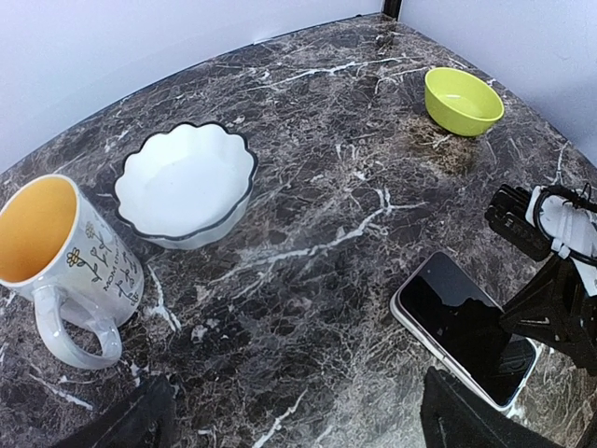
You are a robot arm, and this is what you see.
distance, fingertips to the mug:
15.5cm
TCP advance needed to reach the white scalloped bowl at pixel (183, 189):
23.7cm
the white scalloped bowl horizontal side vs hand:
left
